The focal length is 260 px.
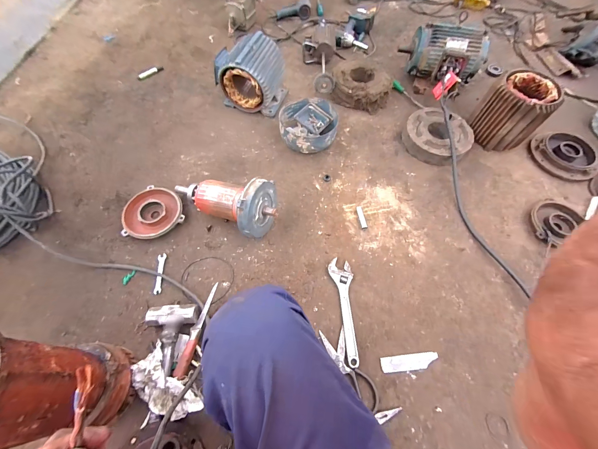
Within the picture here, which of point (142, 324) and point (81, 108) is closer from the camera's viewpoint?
point (142, 324)

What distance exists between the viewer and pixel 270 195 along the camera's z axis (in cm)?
77.9

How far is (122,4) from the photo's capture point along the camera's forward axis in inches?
53.43

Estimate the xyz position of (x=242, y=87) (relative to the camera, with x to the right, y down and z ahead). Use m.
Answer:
(-0.221, -0.532, 1.010)

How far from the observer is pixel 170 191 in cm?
87.1

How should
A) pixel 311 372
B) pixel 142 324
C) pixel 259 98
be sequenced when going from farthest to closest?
pixel 259 98 > pixel 142 324 > pixel 311 372

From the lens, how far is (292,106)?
1012 mm

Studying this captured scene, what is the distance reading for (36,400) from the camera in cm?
40.4

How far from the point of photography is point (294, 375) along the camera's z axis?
281mm

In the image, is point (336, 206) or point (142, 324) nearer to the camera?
point (142, 324)

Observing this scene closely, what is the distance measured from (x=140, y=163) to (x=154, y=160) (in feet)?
0.16

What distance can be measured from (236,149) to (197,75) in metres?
0.49

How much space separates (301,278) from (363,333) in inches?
9.05

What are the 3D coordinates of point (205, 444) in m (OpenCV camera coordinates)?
(-0.213, 0.502, 0.591)

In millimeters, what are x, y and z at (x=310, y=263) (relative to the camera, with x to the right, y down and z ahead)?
(35, 120, 806)

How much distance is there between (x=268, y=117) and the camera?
106.1cm

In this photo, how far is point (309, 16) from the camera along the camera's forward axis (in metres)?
1.39

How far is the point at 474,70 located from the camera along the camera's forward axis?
41.63 inches

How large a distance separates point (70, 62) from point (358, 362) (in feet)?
5.27

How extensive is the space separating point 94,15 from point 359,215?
5.330ft

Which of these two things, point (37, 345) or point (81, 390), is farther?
point (37, 345)

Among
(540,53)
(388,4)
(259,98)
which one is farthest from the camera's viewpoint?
(388,4)

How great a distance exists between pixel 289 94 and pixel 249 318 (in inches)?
43.14
